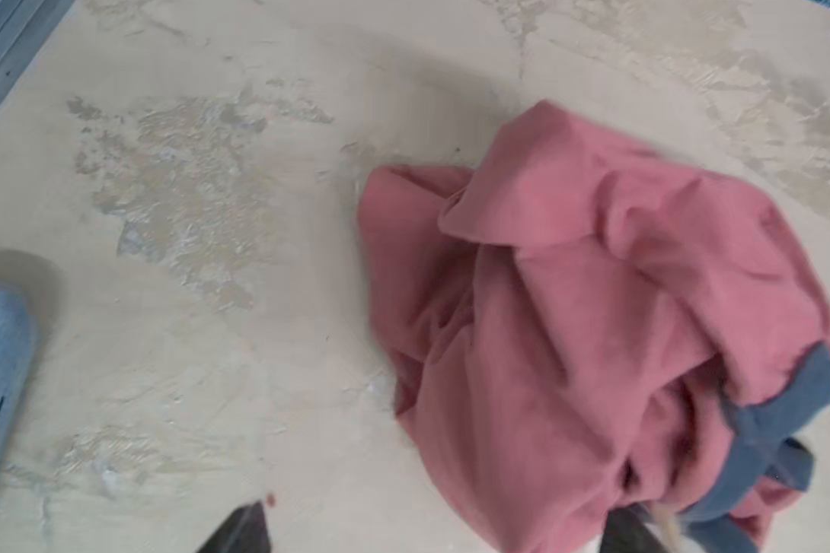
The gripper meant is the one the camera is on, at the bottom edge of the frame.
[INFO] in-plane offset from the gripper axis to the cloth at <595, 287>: Right by 2.0 inches and up by 0.2 inches.
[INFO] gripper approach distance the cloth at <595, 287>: 3.0 inches.
